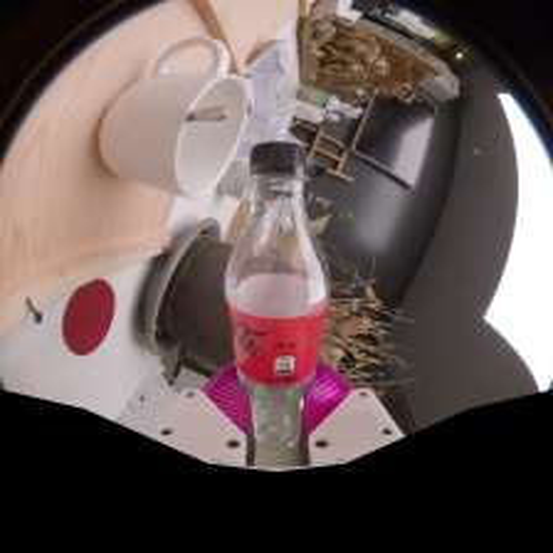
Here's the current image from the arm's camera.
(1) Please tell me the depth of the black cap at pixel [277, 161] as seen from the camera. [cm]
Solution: 8.0cm
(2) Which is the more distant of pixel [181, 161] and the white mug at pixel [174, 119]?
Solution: pixel [181, 161]
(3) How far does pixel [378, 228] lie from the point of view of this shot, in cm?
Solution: 228.9cm
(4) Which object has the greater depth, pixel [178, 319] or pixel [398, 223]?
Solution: pixel [398, 223]
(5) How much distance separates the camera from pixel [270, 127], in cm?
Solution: 47.4cm
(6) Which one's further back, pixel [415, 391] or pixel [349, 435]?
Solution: pixel [415, 391]
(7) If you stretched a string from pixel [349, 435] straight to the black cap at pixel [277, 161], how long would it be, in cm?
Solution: 11.3cm
